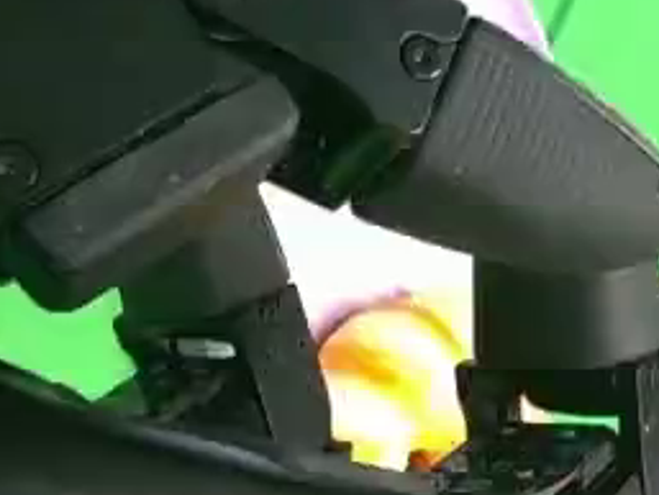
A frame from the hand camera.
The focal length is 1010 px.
- Which is nearer to the camera, would you say: the bread seen at x=388, y=378 or the point at x=44, y=334? Answer in a sentence.
- In the depth comparison of the bread seen at x=388, y=378 and the point at x=44, y=334, the closer one is the point at x=44, y=334.
- How far do you reckon the point at x=319, y=293 is from the bread seen at x=388, y=378 in mm? Answer in a sentence.
- The distance from the point at x=319, y=293 to the bread seen at x=388, y=378 is 37 millimeters.
- At what distance from the camera does the point at x=439, y=439 appear in mm? Answer in a sentence.
- Measured from the camera, the point at x=439, y=439 is 339 millimeters away.
